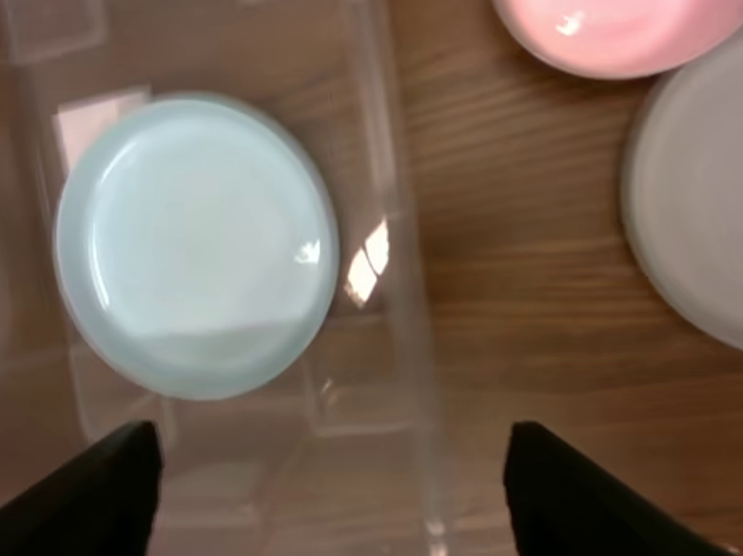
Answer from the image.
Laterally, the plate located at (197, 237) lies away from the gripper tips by 3.2 in to the left.
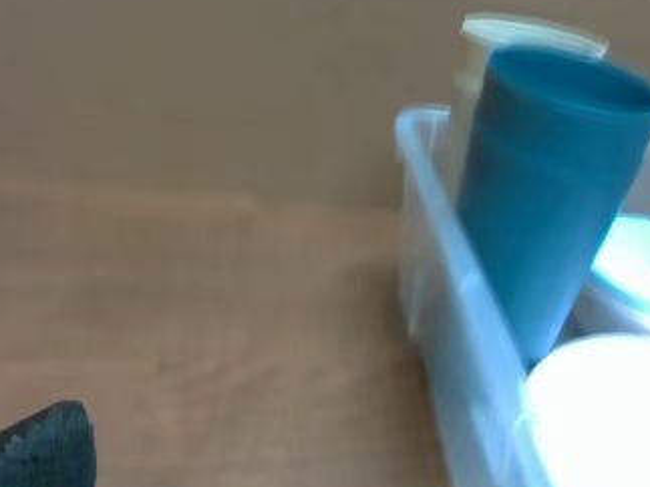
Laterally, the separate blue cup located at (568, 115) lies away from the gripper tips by 2.5 in to the right.
